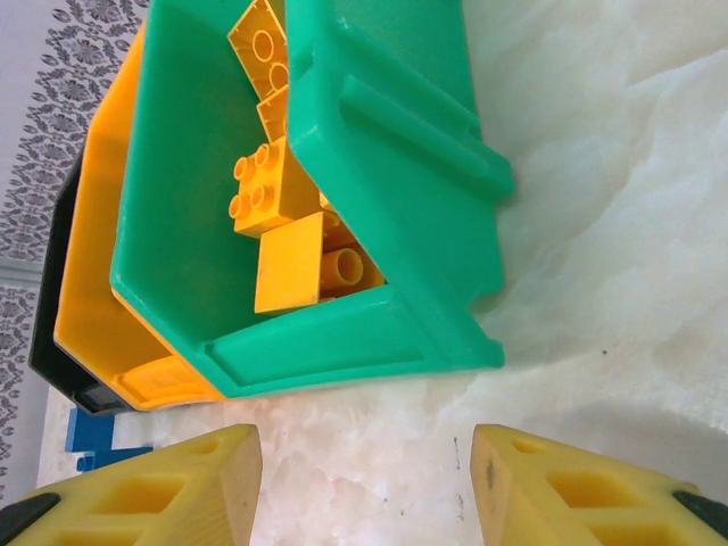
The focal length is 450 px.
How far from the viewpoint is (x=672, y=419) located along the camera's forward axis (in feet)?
0.319

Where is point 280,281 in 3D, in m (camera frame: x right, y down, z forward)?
(-0.030, 0.001, 0.159)

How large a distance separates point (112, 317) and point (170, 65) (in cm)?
14.9

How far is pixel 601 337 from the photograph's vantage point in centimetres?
11.1

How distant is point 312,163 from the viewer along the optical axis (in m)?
0.083

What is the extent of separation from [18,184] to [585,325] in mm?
773

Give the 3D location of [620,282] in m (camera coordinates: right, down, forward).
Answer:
(0.063, 0.001, 0.110)

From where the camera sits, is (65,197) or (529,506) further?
(65,197)

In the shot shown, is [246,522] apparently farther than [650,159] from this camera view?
No

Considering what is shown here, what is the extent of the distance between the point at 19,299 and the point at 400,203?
94.6 centimetres

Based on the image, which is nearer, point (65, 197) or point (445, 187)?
point (445, 187)

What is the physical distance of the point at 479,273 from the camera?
12.1cm

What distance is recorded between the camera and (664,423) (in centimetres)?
9.8

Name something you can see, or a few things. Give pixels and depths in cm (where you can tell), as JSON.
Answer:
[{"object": "green bin", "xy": [387, 125], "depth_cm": 8.9}, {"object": "black bin", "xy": [48, 328]}, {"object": "orange bin", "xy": [97, 262], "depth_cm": 26.2}]

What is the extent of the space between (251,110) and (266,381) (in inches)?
5.01

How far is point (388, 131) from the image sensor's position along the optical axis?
0.090m

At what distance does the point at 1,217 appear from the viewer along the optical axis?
691mm

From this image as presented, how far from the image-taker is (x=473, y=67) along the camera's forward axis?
15.7 cm
